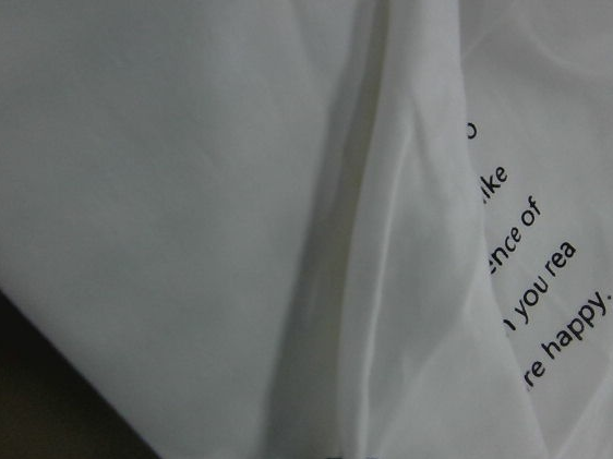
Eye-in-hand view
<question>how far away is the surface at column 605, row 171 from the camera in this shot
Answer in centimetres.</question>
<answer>Around 23.0 cm</answer>
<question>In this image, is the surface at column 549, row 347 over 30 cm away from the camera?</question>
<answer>No</answer>
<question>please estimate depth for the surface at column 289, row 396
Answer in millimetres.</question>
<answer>Around 155 mm</answer>
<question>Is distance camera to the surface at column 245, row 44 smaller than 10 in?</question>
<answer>Yes</answer>
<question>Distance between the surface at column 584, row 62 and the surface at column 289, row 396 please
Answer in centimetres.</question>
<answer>Around 19.2 cm</answer>
